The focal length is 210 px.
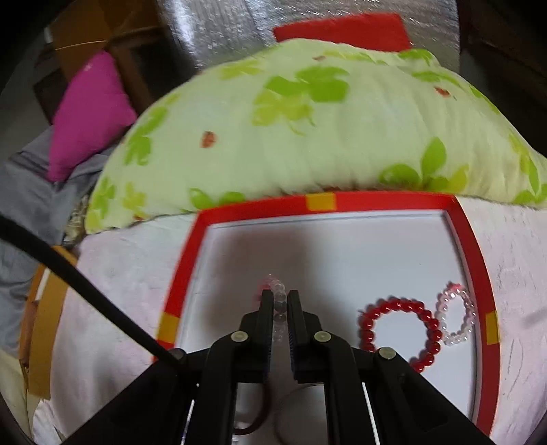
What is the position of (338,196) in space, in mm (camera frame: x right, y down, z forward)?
(55, -40, 180)

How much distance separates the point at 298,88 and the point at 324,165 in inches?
3.85

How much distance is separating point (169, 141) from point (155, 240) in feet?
0.441

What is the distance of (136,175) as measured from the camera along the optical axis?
0.232 metres

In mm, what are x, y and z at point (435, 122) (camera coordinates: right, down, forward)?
(147, -110, 131)

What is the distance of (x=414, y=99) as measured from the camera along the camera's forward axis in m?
0.135

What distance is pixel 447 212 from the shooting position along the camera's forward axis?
0.160m

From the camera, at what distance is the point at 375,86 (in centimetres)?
15.1

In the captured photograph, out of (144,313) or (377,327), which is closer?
(377,327)

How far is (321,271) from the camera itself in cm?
16.9

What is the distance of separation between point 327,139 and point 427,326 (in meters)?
0.174

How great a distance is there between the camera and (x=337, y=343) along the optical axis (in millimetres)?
70

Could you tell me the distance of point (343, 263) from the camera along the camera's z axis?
0.168 m

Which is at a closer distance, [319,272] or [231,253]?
[319,272]

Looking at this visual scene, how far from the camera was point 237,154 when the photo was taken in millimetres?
190

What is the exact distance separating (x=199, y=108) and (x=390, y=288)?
0.275 metres

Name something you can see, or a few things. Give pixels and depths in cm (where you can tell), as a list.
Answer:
- clear-and-red bead bracelet [278, 291]
- red bead bracelet [400, 329]
- red-rimmed tray [321, 202]: 18.8 cm

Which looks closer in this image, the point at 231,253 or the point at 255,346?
the point at 255,346
